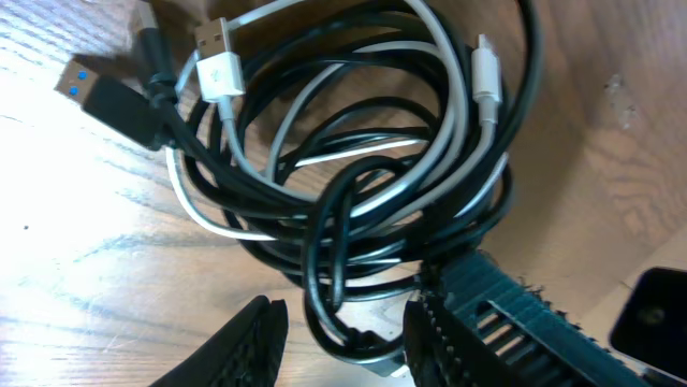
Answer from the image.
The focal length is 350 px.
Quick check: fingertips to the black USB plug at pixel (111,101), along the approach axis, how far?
1.5 inches or so.

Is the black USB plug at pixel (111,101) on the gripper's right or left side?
That's left.

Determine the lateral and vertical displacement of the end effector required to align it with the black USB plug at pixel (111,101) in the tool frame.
Move 2.9 inches left and 2.0 inches up.

